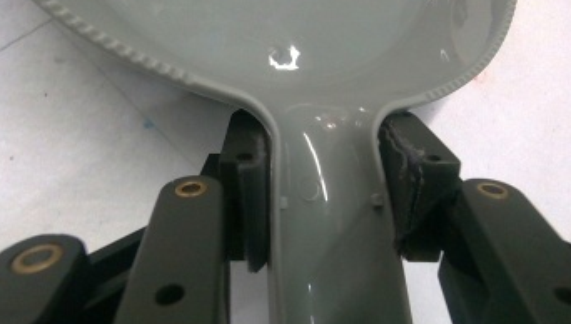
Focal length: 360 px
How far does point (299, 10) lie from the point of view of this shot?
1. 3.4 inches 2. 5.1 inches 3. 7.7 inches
2. 5.1 inches

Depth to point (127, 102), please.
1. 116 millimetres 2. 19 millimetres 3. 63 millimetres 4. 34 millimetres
1. 116 millimetres

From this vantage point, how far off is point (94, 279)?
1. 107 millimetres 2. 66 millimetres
2. 66 millimetres

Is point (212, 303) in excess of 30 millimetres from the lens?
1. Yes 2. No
1. Yes

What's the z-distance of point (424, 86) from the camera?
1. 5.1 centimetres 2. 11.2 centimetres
2. 11.2 centimetres

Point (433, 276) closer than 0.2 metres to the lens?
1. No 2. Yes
2. Yes

